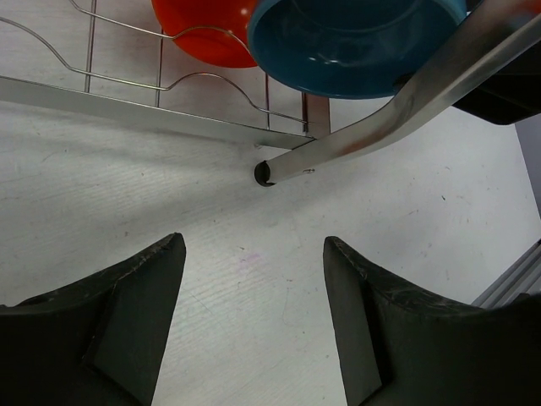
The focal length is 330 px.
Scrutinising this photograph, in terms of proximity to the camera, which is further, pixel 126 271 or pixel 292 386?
pixel 292 386

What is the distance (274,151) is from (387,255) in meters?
0.181

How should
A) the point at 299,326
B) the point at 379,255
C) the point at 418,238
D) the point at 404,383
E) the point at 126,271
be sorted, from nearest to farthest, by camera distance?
the point at 404,383 < the point at 126,271 < the point at 299,326 < the point at 379,255 < the point at 418,238

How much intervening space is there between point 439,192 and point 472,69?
0.378 m

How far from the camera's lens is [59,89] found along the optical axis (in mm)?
160

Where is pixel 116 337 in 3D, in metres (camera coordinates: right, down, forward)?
(-0.038, 0.034, 0.085)

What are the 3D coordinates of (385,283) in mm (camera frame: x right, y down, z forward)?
(33, 21, 89)

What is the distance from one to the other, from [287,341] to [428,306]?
0.823ft

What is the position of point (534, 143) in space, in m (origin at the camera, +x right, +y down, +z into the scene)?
(0.497, -0.115, 0.603)

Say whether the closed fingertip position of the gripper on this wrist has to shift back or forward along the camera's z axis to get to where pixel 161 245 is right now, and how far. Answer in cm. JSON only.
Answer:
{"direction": "back", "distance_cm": 2.3}

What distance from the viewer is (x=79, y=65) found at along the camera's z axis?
0.235 meters

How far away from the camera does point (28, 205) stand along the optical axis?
8.31 inches

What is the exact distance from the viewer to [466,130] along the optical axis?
0.495 metres

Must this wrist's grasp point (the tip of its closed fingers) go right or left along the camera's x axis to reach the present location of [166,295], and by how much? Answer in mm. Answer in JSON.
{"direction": "left", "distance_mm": 32}

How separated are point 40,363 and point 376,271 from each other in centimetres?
8.4

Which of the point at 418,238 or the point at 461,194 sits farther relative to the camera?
the point at 461,194

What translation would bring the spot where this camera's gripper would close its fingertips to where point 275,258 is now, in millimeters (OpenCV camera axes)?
(15, 30, 152)

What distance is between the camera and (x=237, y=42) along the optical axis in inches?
9.57

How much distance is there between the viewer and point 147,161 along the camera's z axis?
0.252 m

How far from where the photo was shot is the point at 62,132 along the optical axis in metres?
0.225

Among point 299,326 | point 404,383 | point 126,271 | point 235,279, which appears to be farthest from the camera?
point 299,326

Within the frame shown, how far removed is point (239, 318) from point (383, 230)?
198 millimetres

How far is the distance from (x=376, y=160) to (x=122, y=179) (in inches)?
10.86

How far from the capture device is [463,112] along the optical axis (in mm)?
496

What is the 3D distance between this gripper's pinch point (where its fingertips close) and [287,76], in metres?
0.123

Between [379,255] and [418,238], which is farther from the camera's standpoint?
[418,238]

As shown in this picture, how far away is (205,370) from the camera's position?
10.19 inches
